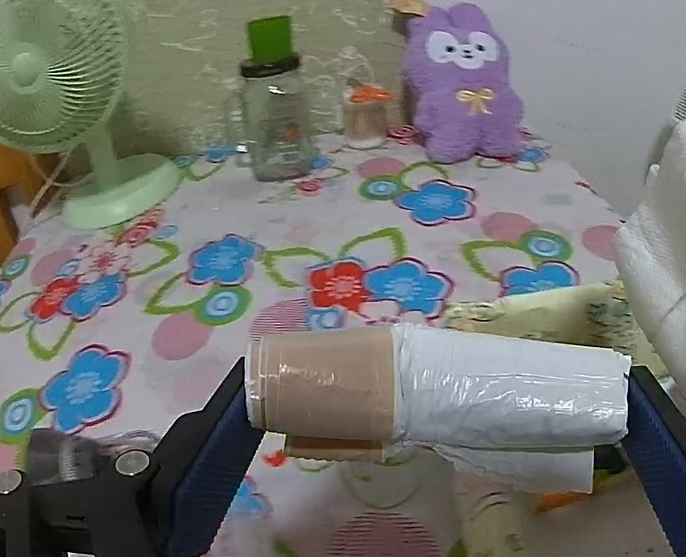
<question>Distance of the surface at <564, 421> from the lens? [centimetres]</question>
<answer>Depth: 9.8 centimetres.</answer>
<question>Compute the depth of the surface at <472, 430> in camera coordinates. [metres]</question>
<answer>Its depth is about 0.103 metres.</answer>
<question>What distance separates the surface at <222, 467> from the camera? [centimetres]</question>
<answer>The surface at <222, 467> sits about 9.1 centimetres away.</answer>
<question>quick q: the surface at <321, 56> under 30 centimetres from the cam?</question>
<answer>No</answer>
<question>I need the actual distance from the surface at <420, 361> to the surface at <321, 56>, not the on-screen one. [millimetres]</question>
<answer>I get 602 millimetres.</answer>
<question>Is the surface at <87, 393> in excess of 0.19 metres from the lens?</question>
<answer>Yes</answer>
